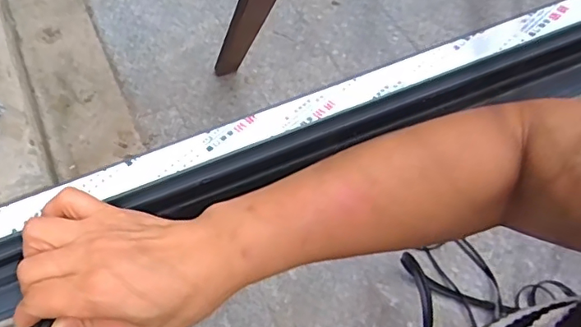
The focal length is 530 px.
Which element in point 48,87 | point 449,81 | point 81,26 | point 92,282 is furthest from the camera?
point 81,26

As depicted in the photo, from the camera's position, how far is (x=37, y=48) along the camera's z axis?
1.867m

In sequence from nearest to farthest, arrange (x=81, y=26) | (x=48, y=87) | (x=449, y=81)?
1. (x=449, y=81)
2. (x=48, y=87)
3. (x=81, y=26)

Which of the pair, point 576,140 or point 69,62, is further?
point 69,62

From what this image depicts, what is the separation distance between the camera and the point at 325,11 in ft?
6.843

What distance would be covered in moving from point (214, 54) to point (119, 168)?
1642 millimetres

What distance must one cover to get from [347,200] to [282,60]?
1.632 meters

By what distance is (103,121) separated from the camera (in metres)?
1.706

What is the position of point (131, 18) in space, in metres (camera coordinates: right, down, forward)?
(-0.629, -0.572, 2.007)

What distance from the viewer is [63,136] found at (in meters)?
1.658

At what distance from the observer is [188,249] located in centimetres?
31.4

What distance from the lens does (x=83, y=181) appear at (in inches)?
14.16

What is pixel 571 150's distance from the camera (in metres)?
0.342

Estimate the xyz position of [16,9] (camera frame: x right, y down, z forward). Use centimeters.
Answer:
(-110.6, -62.7, 198.8)

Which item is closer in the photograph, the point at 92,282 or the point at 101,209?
the point at 92,282

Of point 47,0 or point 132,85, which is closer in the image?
point 132,85

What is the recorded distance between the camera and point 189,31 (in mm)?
1979

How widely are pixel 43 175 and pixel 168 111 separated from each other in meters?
0.481

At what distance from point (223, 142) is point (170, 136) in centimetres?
134.3

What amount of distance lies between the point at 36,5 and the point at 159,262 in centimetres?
207.8

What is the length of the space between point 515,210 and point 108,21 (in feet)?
6.322

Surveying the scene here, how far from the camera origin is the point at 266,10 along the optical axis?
119.8 cm

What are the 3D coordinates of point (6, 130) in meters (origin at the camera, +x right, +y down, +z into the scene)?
(-0.877, -0.104, 1.509)
